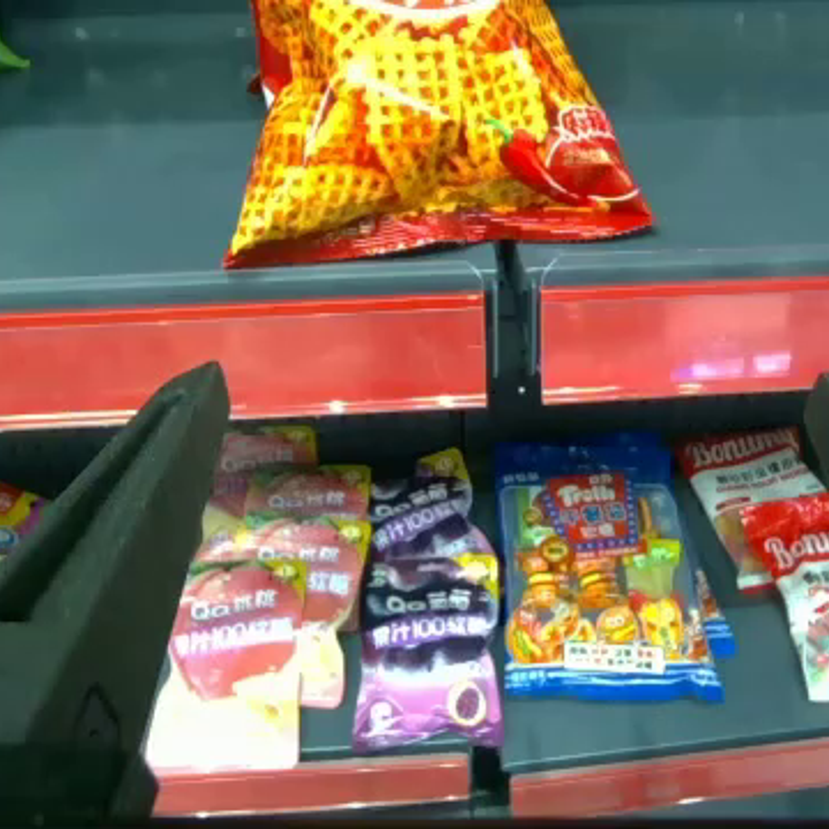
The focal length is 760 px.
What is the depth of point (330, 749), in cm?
54.5
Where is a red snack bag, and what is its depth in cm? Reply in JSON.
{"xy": [438, 141], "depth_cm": 23.5}
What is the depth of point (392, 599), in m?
0.61
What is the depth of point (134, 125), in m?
0.34
